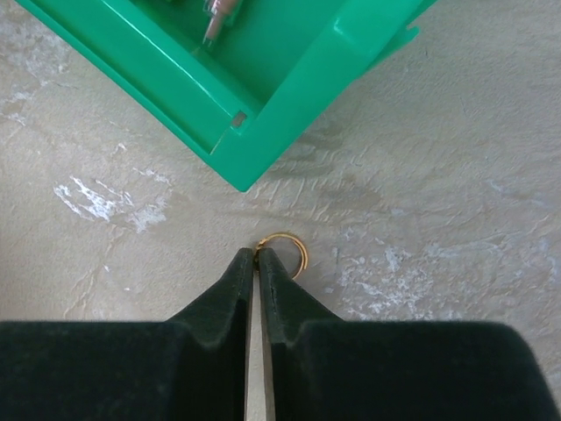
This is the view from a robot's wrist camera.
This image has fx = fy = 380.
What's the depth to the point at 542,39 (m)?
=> 0.14
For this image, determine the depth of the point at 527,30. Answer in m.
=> 0.14
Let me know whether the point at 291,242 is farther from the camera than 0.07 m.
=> yes
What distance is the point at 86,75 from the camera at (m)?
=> 0.14
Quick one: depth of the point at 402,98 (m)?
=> 0.14
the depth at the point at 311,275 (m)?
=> 0.15
